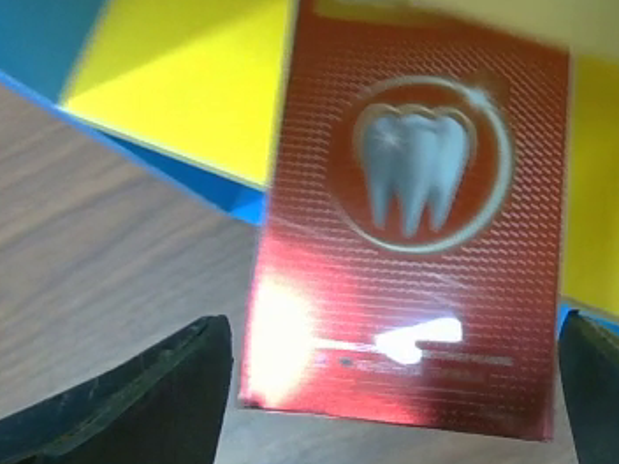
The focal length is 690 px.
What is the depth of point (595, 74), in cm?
16.7
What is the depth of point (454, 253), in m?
0.130
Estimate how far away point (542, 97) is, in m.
0.132
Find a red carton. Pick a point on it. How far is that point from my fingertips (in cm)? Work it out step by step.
Where the fingertips would meet: pixel (392, 331), depth ≈ 14.9 cm
Red carton: pixel (410, 259), depth ≈ 13.1 cm
Forward = object depth - fingertip depth = 13.1 - 14.9 = -1.8 cm
Right of the fingertips ≈ 0.4 cm
Down from the fingertips ≈ -1.6 cm
Distance = √(forward² + right² + down²) = √((-1.8)² + 0.4² + (-1.6)²) = 2.4 cm
